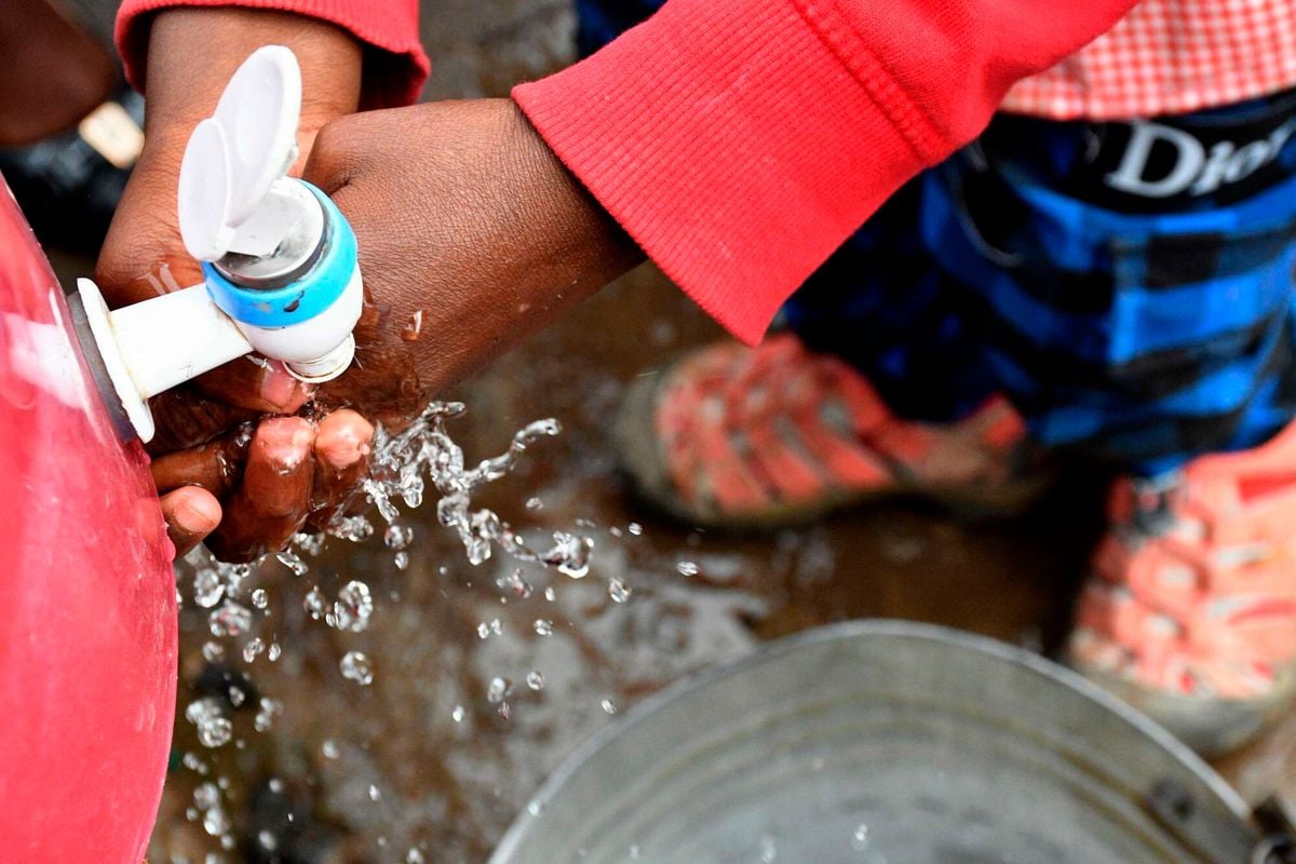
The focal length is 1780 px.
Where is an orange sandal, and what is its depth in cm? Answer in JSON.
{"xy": [805, 442], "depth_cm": 69.2}
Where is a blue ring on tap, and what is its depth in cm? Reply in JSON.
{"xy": [296, 291], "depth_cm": 35.8}
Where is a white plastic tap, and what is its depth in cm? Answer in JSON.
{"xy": [238, 255], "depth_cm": 35.3}
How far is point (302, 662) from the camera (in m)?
0.641
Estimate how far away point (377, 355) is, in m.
0.408
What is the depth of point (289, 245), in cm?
35.5
